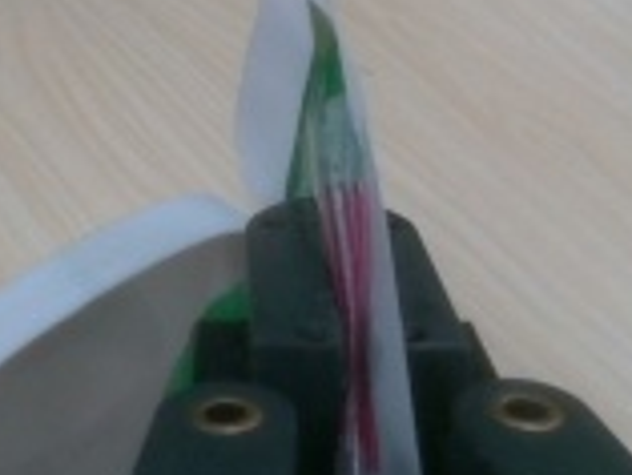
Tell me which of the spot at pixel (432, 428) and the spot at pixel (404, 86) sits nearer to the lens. the spot at pixel (432, 428)
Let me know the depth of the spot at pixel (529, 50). 46 centimeters
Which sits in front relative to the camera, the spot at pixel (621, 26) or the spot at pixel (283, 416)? the spot at pixel (283, 416)
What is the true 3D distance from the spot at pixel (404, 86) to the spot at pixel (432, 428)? 37 centimeters
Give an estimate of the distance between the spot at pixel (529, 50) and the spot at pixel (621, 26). 6 centimeters
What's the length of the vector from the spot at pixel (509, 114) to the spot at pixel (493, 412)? 37 centimeters
